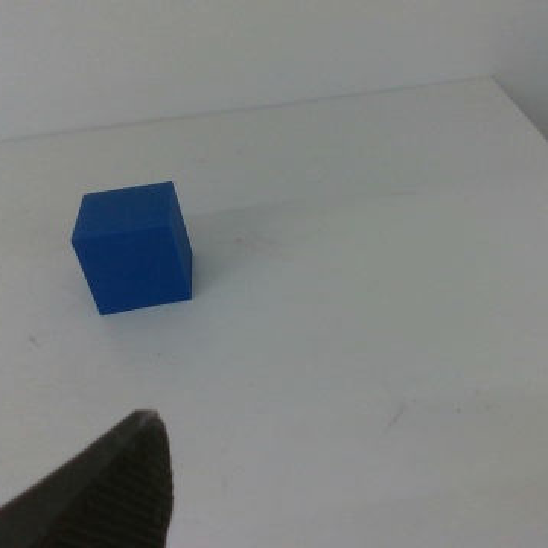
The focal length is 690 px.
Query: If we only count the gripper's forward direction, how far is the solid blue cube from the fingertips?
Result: 24.3 cm.
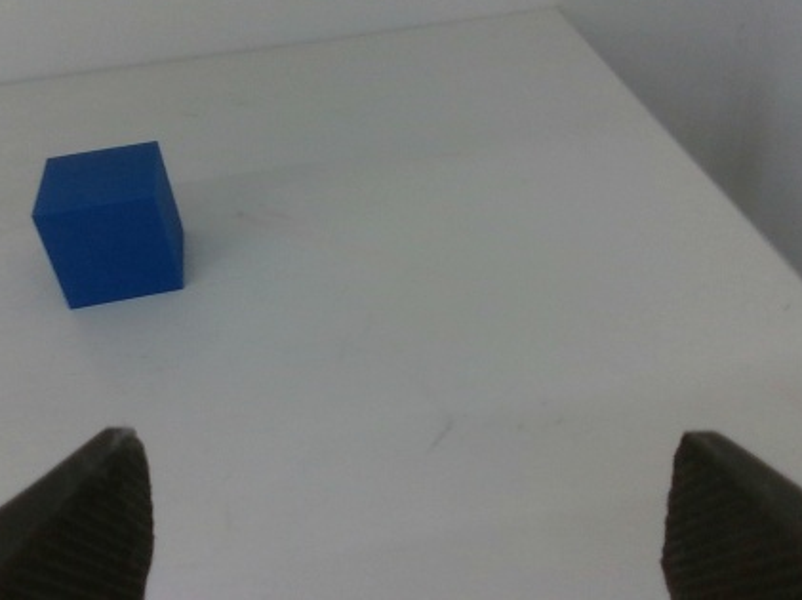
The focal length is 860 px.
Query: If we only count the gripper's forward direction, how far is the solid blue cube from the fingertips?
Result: 24.3 cm.
